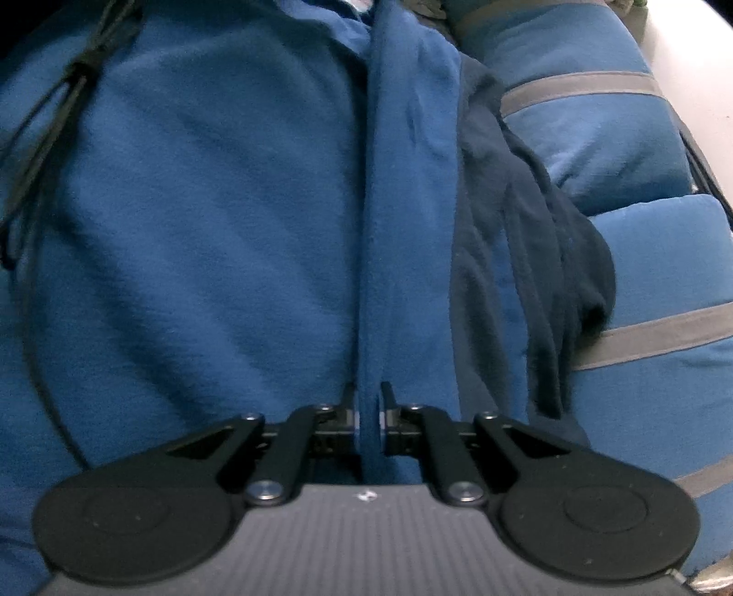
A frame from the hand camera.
Question: Is the surface at <210, 409> located more distant from the camera compared to the surface at <391, 290>?
Answer: No

Question: Relative to the surface at <418, 266>, how far back does the surface at <561, 170> sit, in m? Just the number.
Answer: 0.181

Question: Give me the depth of the blue fleece garment located at <206, 229>. Measure in m. Just the number.
Answer: 0.128

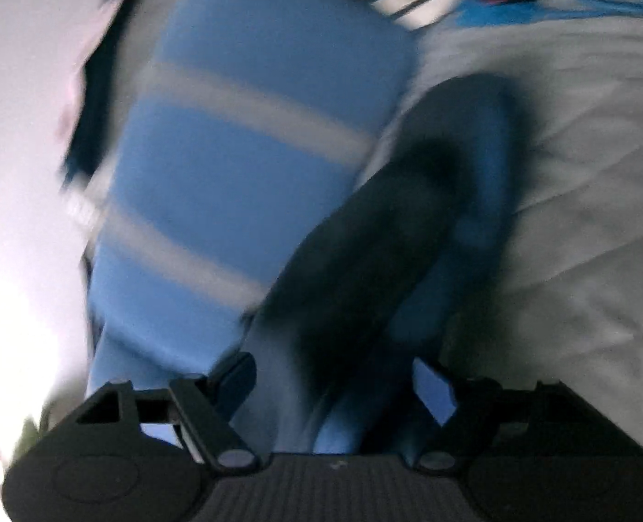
Question: Is the surface at <165, 170> located more distant from the camera compared to the white quilt located at <592, 174>?
Answer: Yes

Question: Relative to the surface at <585, 320>, how far back does the surface at <143, 124> sit, in m? Just the number.
Answer: 0.255

Question: Give me the depth of the surface at <52, 379>. Measure in m. Just the number.
Answer: 0.790

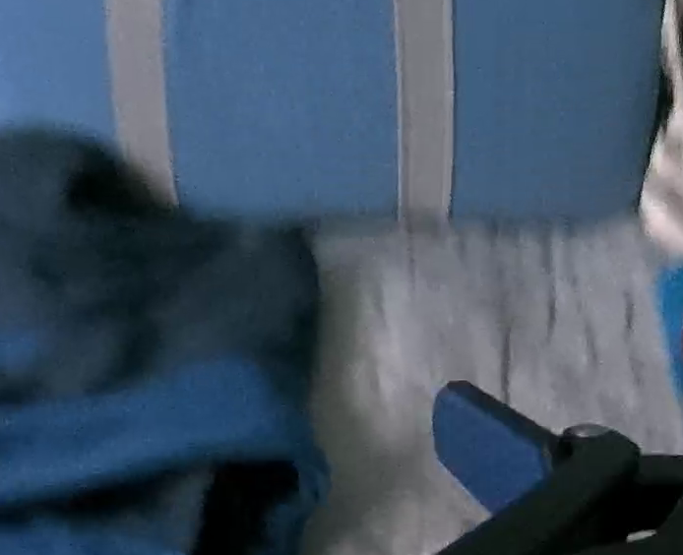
Question: Relative to the crumpled blue garment located at <64, 332>, how far back does the surface at <588, 179> sit, in m? Just the number.
Answer: 0.078

Question: Give me the depth of the pale quilted bed located at <485, 332>. Measure in m. Just the number.
Answer: 0.501

